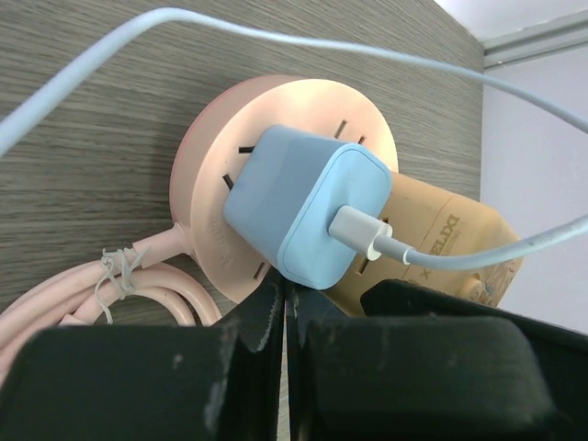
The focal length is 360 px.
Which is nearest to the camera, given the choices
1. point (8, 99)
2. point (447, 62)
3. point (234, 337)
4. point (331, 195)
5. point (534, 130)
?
point (234, 337)

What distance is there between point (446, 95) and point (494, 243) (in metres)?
0.282

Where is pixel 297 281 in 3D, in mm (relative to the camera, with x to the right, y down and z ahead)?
(1, 17, 104)

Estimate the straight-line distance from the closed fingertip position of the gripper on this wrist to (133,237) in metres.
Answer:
0.066

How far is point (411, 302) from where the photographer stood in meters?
0.106

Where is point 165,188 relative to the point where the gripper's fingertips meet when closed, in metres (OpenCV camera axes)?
(-0.054, -0.033, 0.011)

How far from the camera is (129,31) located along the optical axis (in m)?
0.141

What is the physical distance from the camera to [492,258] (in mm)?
91

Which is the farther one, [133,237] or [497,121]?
[497,121]

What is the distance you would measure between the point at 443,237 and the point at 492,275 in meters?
0.023

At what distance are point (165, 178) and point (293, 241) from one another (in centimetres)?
8.8

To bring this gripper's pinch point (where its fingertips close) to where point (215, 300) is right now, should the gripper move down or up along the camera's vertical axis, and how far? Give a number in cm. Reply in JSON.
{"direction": "down", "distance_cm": 2.1}

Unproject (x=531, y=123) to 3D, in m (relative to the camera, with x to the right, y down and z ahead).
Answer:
(0.288, -0.120, 0.435)

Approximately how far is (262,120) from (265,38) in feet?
0.306

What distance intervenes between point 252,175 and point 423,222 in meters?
0.062

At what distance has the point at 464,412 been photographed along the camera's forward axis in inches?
1.16

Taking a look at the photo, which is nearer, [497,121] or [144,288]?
[144,288]

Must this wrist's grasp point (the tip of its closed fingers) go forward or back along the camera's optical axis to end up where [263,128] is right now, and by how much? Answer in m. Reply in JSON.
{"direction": "back", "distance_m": 0.024}

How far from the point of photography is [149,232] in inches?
6.13

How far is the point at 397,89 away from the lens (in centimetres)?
29.2

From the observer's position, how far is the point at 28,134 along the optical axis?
12.5 cm

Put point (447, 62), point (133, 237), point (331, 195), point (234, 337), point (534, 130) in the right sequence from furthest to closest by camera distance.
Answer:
1. point (534, 130)
2. point (447, 62)
3. point (133, 237)
4. point (331, 195)
5. point (234, 337)

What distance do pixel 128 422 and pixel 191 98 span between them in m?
0.161

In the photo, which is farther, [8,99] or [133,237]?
[133,237]

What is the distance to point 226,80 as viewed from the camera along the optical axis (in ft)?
0.591

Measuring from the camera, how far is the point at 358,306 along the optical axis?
123 millimetres

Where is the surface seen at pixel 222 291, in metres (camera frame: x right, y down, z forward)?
(-0.027, 0.026, 0.137)
